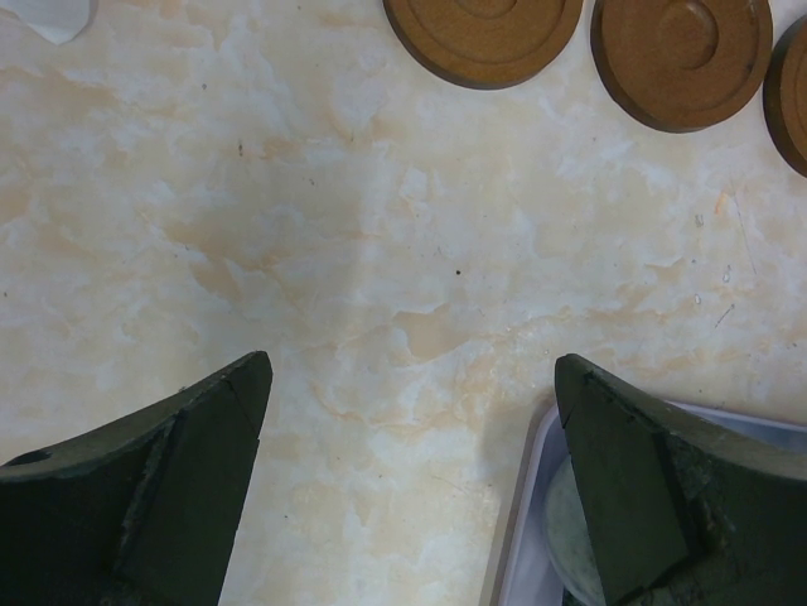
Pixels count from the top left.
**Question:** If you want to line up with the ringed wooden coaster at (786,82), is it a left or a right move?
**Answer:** Right.

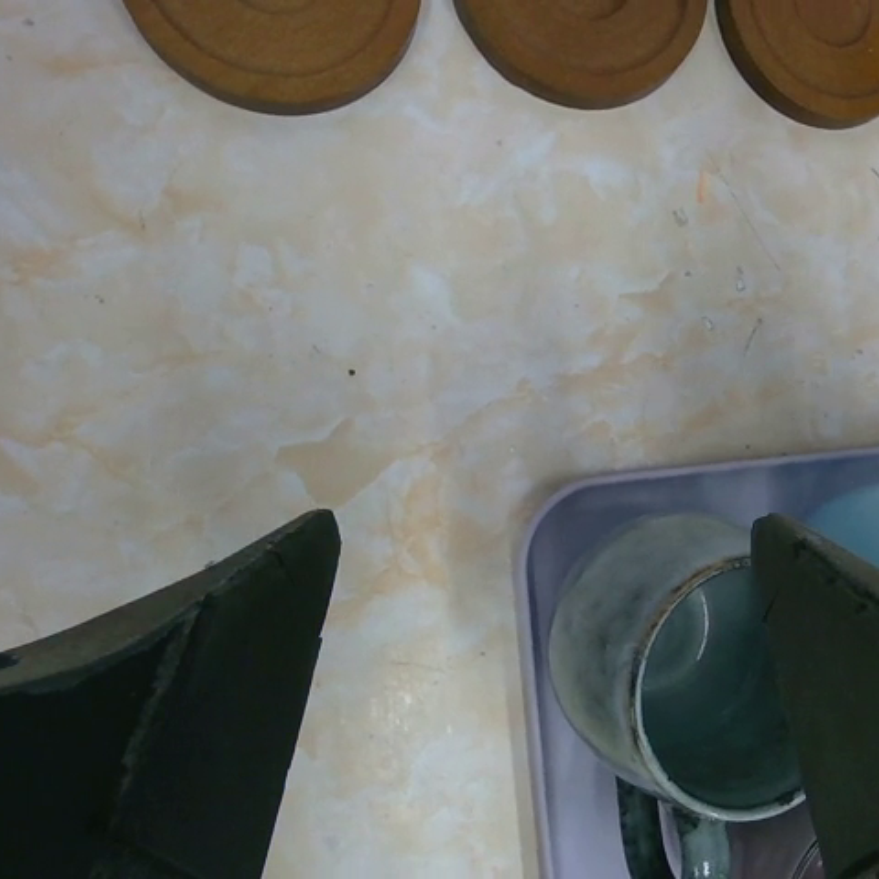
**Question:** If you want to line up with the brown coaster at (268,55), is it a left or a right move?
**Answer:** Left.

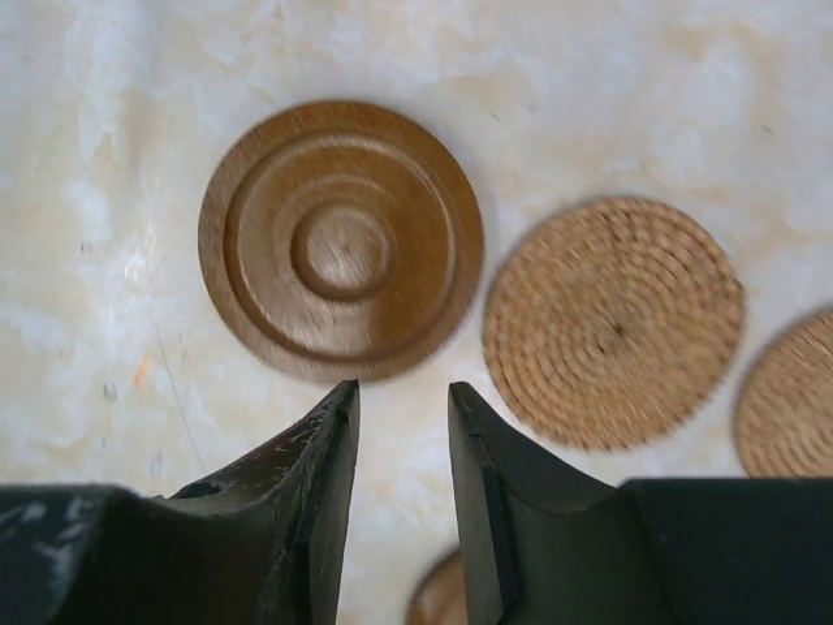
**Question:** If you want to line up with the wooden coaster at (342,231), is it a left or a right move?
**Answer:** Left.

